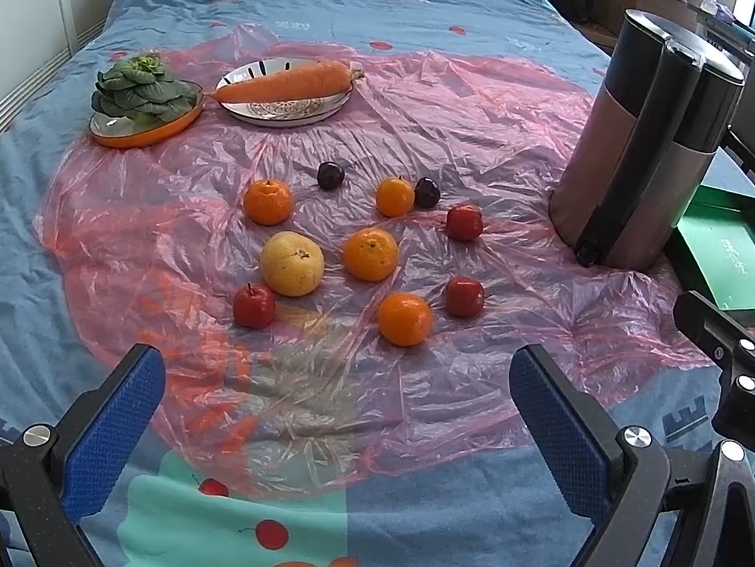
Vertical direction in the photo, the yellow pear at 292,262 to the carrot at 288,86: up.
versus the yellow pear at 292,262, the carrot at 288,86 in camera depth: farther
